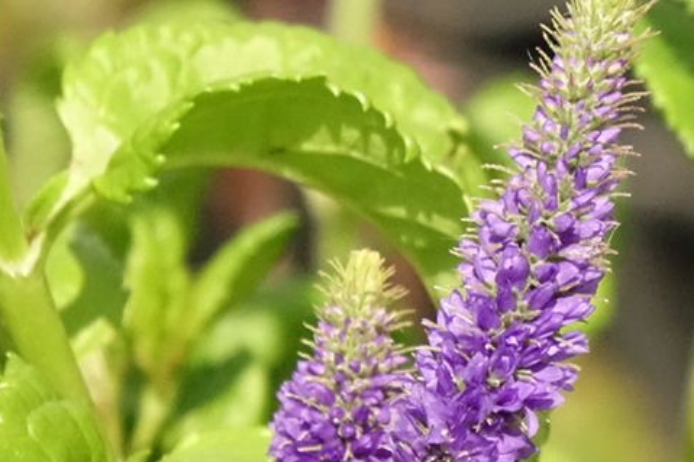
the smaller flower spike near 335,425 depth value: 31.9 centimetres
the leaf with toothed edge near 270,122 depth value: 35.7 centimetres
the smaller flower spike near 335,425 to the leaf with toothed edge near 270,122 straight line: 5.4 centimetres
